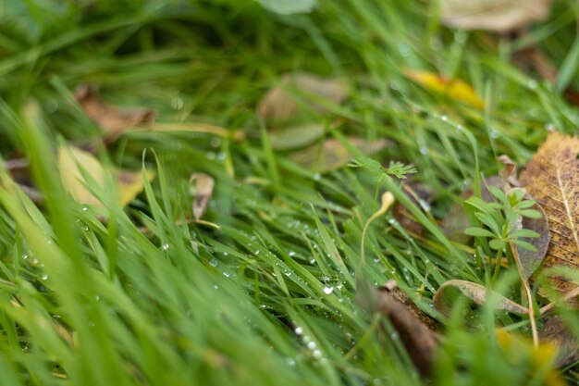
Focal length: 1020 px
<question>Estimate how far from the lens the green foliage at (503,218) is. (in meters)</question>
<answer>Maybe 0.401 meters.</answer>
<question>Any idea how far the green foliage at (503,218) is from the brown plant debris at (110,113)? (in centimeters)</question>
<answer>Around 22.2 centimeters.</answer>
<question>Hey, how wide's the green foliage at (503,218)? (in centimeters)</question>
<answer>roughly 3.0 centimeters</answer>
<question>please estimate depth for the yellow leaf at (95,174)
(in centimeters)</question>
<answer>Close to 46.2 centimeters.</answer>
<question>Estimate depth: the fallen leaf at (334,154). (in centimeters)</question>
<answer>Estimated at 47.6 centimeters.</answer>
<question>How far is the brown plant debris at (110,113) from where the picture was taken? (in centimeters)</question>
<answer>It's roughly 52.7 centimeters from the lens.</answer>
